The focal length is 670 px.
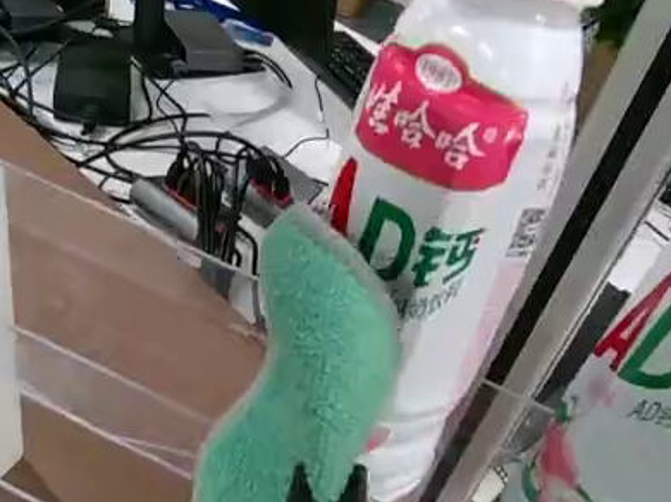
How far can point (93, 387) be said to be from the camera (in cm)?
23.0

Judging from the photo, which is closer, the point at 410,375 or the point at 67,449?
the point at 410,375

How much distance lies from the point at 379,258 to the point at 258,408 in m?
0.049

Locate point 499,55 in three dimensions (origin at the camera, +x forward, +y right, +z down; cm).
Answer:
(14.4, 3.6, -4.2)

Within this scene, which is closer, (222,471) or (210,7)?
(222,471)

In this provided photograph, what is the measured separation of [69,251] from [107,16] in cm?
78.5

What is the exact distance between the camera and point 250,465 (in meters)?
0.154

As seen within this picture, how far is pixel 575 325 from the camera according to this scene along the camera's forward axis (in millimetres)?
334

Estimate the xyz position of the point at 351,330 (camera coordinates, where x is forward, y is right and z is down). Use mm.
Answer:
(152, 4, 18)

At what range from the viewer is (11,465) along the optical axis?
0.417m

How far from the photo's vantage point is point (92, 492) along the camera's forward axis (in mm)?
418

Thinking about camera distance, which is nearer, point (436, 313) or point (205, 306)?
point (436, 313)

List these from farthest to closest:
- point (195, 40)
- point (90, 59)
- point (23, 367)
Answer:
point (195, 40) > point (90, 59) > point (23, 367)

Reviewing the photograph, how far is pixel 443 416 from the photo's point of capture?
0.201 metres

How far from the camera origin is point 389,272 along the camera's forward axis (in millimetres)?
173

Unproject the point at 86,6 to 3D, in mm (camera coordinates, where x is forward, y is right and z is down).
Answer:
(954, -346, -343)

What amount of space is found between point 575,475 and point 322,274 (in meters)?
0.103

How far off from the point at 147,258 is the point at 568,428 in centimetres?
19.1

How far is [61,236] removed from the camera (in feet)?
1.013

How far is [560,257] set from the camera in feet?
1.012

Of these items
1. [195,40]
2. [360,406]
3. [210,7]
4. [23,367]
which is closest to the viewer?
[360,406]

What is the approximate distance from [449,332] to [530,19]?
82 mm

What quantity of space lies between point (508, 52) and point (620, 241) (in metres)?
0.180
